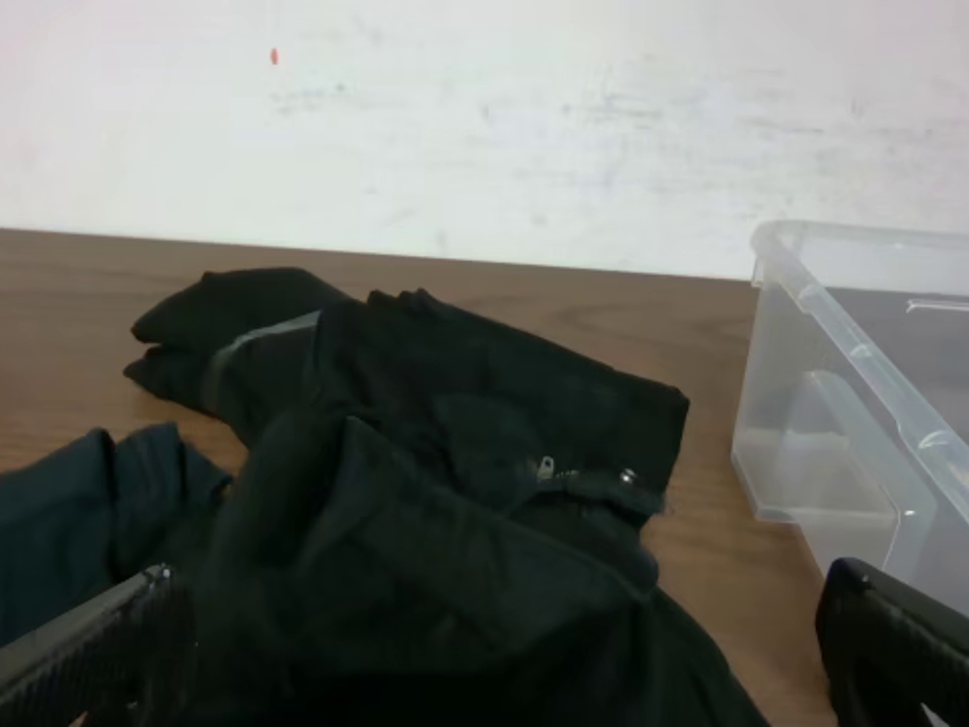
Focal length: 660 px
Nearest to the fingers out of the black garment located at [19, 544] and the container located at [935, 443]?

The container.

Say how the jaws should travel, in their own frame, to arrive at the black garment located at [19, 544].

Left: 18.4 cm / down: 10.2 cm / forward: 12.5 cm.

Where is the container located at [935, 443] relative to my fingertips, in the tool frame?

Right: 12.7 cm / down: 3.0 cm / forward: 8.7 cm.

